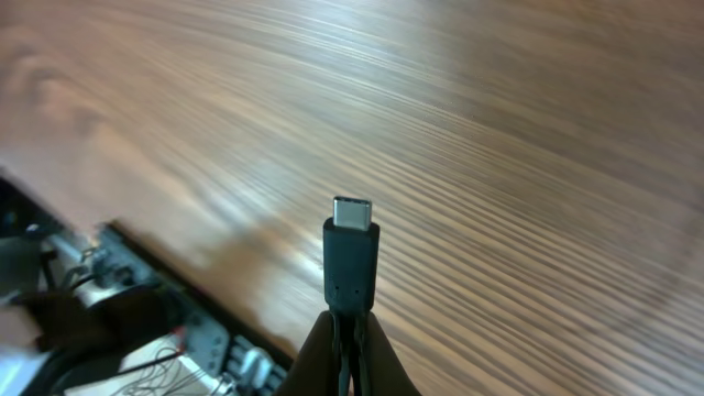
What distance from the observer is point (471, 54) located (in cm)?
24.2

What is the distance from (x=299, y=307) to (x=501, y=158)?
223 millimetres

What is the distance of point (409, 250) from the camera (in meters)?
0.282

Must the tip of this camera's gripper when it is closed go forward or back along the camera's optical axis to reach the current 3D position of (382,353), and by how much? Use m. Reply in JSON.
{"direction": "back", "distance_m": 0.026}

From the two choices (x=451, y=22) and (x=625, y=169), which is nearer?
(x=625, y=169)

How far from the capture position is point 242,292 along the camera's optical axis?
14.71 inches

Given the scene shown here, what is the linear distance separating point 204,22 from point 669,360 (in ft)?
1.477

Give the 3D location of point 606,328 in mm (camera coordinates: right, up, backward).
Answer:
(167, -85, -229)

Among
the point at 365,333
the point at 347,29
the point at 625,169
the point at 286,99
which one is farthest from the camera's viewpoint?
the point at 286,99

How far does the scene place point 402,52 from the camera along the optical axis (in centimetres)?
26.3

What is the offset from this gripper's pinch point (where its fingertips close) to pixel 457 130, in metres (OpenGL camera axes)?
(0.077, 0.082, -0.158)

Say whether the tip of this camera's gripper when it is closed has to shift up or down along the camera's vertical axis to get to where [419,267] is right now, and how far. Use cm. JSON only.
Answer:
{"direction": "down", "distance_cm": 2.1}

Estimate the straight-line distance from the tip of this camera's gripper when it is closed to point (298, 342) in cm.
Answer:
28.0

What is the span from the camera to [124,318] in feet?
1.091

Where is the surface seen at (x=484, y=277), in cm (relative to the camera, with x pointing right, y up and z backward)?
(9.9, -5.9, -25.9)

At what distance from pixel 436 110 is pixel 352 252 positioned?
0.651ft

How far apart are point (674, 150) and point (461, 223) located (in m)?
0.128

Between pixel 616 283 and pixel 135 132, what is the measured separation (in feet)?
1.568

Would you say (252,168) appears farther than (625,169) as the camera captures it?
Yes

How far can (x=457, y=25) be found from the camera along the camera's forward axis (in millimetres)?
244

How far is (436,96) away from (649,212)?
0.149 m

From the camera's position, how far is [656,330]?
21.7cm

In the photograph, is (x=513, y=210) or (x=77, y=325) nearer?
(x=513, y=210)

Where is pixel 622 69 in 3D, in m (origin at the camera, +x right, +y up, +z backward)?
(0.160, 0.074, -0.207)

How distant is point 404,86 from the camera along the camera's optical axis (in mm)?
266

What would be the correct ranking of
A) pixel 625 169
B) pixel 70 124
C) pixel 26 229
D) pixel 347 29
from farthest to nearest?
pixel 26 229, pixel 70 124, pixel 347 29, pixel 625 169

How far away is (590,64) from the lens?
0.213m
